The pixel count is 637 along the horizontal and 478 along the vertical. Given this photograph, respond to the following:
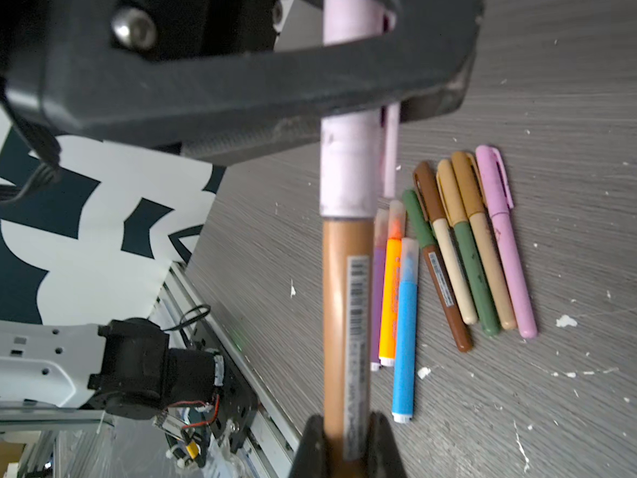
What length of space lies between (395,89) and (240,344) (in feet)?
1.493

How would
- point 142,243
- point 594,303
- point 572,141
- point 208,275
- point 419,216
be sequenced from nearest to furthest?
point 594,303
point 572,141
point 419,216
point 208,275
point 142,243

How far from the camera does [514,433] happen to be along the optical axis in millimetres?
219

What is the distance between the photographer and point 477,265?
0.839 ft

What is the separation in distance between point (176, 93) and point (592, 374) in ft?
0.792

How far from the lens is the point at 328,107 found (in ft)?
0.228

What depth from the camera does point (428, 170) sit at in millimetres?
311

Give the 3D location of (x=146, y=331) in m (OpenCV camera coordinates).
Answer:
(-0.186, 0.093, 0.419)

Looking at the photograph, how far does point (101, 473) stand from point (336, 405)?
0.804m

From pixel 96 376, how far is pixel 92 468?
499 millimetres

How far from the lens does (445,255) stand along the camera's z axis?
0.277 meters

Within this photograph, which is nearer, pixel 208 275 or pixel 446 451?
pixel 446 451

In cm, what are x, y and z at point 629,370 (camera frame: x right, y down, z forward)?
(16.6, 6.6, 18.4)

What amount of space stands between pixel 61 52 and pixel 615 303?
0.848 ft

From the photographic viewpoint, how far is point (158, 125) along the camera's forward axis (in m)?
0.071

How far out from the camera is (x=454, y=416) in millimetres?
249

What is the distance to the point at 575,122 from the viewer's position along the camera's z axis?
23.7cm

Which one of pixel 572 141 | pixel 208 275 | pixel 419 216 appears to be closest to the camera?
pixel 572 141

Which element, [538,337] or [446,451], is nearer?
[538,337]

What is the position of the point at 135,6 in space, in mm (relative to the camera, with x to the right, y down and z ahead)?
(-34, -42, 71)

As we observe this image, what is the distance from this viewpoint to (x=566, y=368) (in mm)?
206

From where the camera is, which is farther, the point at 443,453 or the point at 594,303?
the point at 443,453

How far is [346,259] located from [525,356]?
205 millimetres
